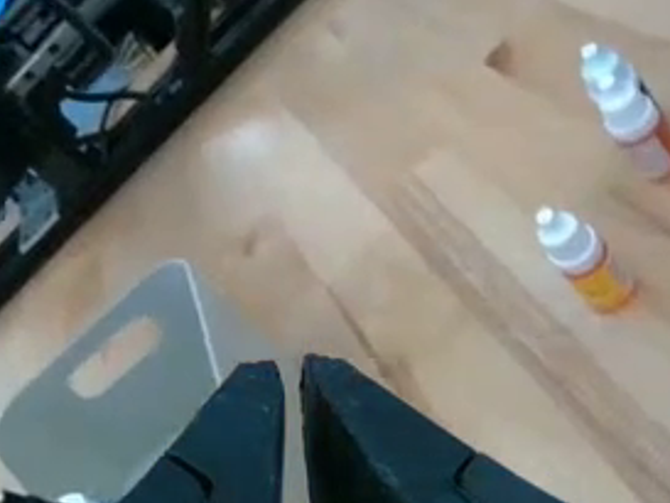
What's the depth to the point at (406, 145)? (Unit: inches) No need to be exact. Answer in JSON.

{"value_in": 17}

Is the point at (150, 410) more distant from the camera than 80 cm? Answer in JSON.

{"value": false}

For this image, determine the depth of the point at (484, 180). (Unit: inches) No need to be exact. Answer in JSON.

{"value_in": 15}

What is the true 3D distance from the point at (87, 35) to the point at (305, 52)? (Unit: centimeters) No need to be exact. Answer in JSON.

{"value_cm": 22}

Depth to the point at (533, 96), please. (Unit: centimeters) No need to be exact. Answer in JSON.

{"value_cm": 40}

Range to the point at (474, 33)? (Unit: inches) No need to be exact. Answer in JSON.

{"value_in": 18}

